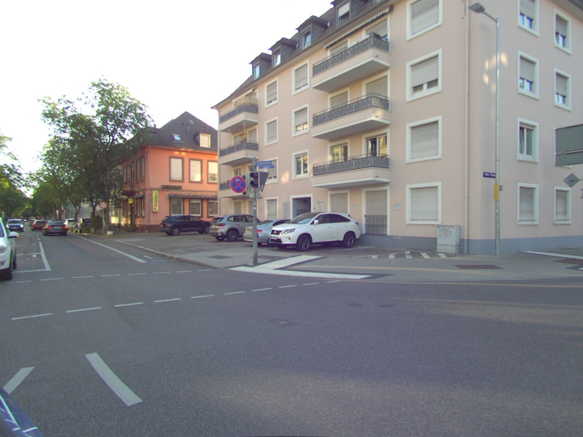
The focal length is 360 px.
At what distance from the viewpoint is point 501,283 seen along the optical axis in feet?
28.2

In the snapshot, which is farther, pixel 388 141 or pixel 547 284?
pixel 388 141

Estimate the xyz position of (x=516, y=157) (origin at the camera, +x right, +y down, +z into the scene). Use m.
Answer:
(9.19, -2.44, 14.91)

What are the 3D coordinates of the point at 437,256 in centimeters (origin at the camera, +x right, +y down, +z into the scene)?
(528, 134, 1319)

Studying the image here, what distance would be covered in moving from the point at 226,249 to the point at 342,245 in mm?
5498

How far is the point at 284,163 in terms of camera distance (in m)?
24.1

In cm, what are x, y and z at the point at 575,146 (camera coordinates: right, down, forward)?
(1138, -282, 1465)

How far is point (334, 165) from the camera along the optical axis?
18.4 m

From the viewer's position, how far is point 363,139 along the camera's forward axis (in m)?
18.4

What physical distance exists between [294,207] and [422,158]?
991cm

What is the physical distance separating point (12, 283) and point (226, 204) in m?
22.7

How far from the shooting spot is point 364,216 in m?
18.3

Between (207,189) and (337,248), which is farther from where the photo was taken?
(207,189)

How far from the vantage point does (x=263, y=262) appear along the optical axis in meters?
12.8

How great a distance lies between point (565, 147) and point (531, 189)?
1985 millimetres

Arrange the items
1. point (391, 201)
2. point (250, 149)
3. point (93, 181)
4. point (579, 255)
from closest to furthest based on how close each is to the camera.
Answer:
1. point (579, 255)
2. point (391, 201)
3. point (250, 149)
4. point (93, 181)

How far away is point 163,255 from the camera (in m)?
16.4

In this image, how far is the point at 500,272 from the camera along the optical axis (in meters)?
10.2

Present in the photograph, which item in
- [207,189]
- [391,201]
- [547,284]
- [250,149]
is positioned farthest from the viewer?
[207,189]

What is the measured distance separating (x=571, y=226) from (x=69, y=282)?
20.7m

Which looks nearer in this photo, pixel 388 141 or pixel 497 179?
pixel 497 179

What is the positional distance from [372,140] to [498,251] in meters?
7.91

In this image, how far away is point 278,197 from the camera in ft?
81.2
